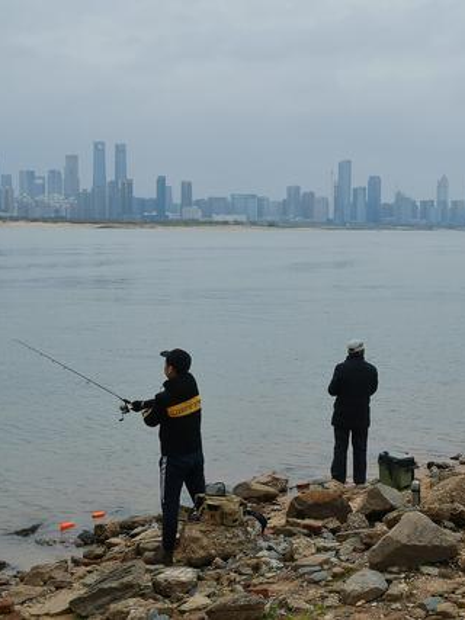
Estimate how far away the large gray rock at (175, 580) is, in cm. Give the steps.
Edges: (151, 583), (198, 579)
Real span ≈ 35.8 cm
Apparent span = √((198 - 151)² + (583 - 579)²) = 47 px
Focal length ≈ 930 px
Depth = focal length × real span / apparent span = 930 × 35.8 / 47 = 708.4 cm
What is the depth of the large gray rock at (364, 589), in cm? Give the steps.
Edges: (341, 586), (388, 586)
Real span ≈ 33.5 cm
Apparent span = 388 - 341 = 47 px
Depth = focal length × real span / apparent span = 930 × 33.5 / 47 = 662.9 cm
